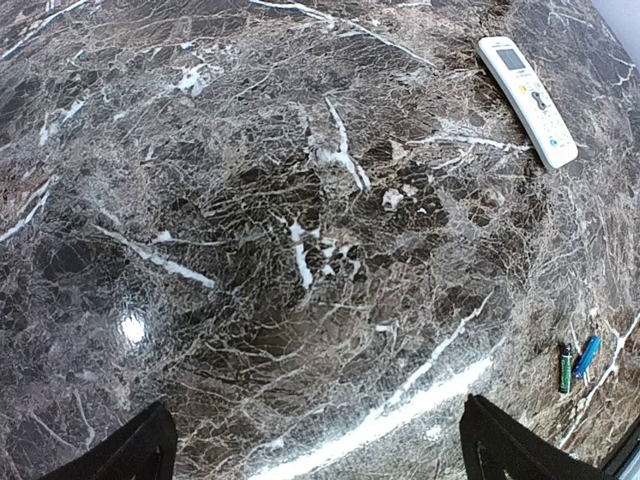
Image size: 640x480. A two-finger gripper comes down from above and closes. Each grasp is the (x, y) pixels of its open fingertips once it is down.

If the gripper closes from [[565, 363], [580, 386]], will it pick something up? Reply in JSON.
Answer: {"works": false, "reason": "slips"}

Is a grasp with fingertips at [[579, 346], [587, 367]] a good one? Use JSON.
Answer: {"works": true}

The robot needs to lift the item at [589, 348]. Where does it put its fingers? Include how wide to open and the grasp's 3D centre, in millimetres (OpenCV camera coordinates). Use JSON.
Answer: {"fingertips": [[574, 338], [592, 371]], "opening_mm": 48, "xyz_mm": [239, 100, 223]}

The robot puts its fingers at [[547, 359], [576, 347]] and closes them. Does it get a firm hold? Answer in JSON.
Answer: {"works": true}

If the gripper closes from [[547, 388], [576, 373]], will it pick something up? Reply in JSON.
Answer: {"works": false, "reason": "blocked"}

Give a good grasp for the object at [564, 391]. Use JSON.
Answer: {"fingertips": [[560, 408], [564, 326]]}

